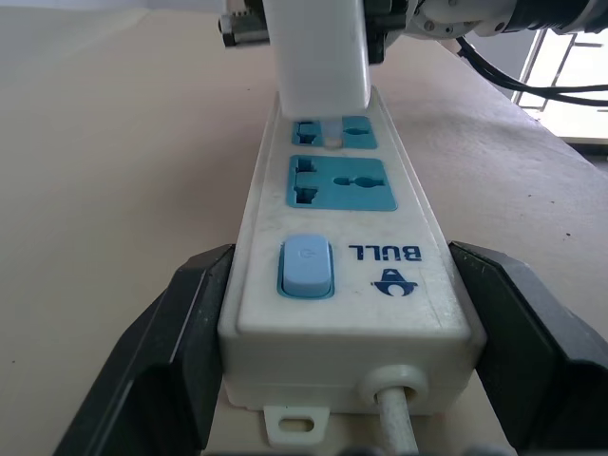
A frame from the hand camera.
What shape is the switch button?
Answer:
It is a rectangle with rounded corners.
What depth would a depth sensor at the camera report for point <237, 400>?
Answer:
Looking through the camera, point <237, 400> is about 0.092 metres away.
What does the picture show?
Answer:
Two dark gripper fingers are on either side of a white power strip with blue socket faces, while part of another robotic arm and a white object are above it.
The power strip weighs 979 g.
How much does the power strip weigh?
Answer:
979 g
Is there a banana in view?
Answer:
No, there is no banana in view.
